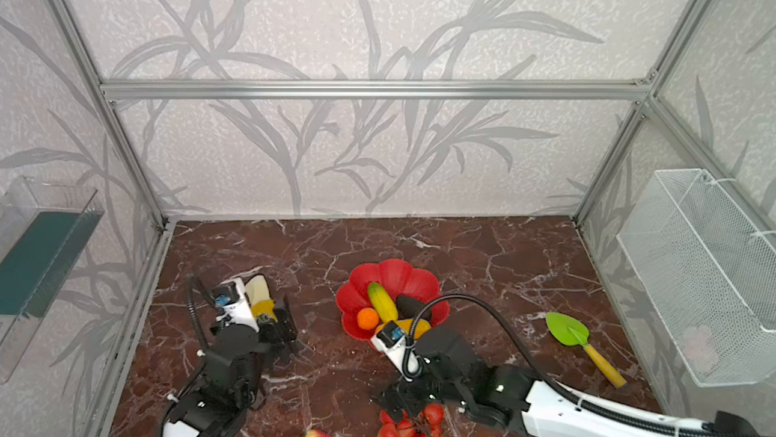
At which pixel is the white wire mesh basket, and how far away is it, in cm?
(751, 323), 61.4 cm
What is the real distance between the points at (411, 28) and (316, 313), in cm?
64.5
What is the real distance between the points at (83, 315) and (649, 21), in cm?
130.5
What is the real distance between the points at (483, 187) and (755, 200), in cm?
57.5
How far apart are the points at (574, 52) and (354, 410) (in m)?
0.872
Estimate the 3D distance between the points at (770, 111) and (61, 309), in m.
1.311
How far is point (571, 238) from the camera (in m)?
1.203
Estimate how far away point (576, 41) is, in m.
0.911
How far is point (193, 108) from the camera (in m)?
1.017
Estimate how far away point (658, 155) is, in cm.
98.4
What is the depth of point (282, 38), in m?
0.903
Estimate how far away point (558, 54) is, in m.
0.936
